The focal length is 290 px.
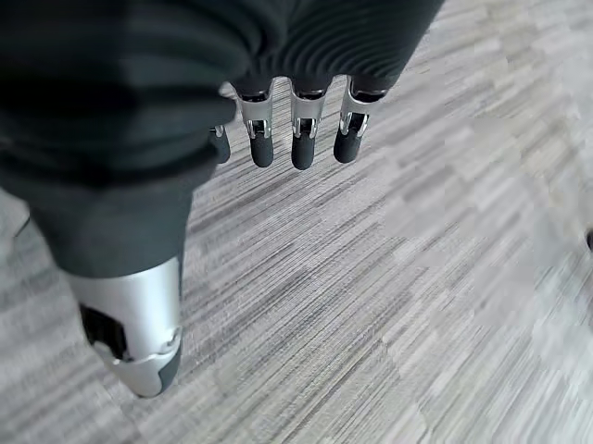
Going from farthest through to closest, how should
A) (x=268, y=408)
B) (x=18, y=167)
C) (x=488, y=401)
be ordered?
(x=488, y=401) → (x=268, y=408) → (x=18, y=167)

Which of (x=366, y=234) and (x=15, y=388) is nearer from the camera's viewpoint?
(x=15, y=388)

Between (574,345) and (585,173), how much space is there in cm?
55.5

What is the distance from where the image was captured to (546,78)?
3.002 ft

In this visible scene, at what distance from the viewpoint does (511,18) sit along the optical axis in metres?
0.875

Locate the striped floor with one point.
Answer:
[417,277]

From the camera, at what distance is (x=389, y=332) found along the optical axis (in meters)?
0.571

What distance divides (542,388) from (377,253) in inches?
24.85

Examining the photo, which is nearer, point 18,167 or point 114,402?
point 18,167

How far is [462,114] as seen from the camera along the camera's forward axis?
741 millimetres

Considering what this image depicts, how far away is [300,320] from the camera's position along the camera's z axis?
0.497 metres

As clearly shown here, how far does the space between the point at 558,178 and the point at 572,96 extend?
32.7cm

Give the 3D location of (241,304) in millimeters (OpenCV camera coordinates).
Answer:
(-64, 110, 459)

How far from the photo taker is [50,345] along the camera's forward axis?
1.165 ft

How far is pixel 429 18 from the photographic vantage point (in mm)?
62

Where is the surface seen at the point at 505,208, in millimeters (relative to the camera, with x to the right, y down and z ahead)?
(586, -69, 770)

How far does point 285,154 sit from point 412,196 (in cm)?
30.9

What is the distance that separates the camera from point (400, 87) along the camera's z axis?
663mm
